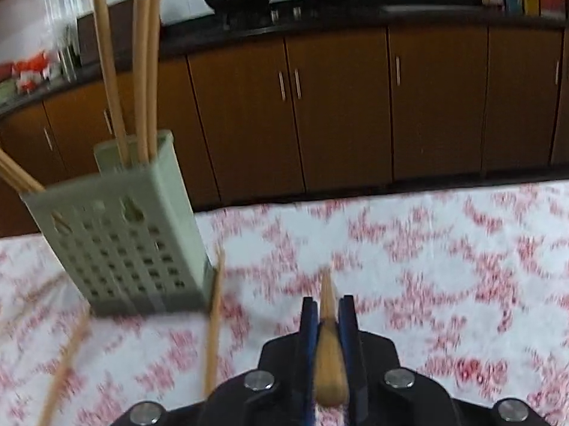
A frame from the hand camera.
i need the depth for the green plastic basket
Somewhere near 0.253 m.
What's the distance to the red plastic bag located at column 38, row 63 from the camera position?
The depth is 1.504 m.
